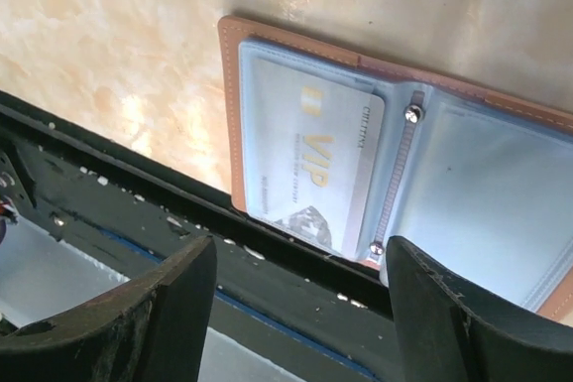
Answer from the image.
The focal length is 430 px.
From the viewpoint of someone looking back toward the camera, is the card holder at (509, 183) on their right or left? left
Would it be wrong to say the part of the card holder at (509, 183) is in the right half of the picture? no
